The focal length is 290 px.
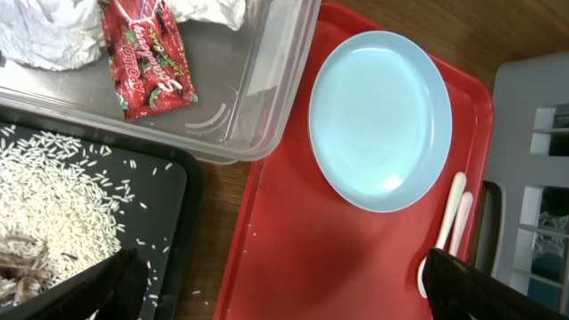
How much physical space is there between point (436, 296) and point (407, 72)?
11.22 inches

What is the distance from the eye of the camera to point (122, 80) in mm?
211

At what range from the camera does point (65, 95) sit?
0.21m

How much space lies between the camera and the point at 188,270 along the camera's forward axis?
0.25 metres

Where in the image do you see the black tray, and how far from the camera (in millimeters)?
(179, 209), 242 millimeters

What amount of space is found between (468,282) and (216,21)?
22.5cm

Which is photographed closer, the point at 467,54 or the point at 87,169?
the point at 87,169

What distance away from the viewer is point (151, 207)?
233mm

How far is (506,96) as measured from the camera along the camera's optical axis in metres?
0.38

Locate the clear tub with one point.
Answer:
(271,74)

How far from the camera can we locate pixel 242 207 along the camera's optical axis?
0.860ft

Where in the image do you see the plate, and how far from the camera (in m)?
(380,120), 0.315 m

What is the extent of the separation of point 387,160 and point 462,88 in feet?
0.48

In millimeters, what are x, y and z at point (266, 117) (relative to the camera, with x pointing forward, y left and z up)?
(171, 11, 25)

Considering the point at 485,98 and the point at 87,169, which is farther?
the point at 485,98

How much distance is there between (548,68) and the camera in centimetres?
34.2

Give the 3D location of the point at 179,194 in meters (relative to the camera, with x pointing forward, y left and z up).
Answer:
(0.242, 0.087, -0.029)

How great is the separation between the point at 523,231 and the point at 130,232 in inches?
16.45

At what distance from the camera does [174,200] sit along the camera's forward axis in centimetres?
24.0

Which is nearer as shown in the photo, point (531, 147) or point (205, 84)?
point (205, 84)
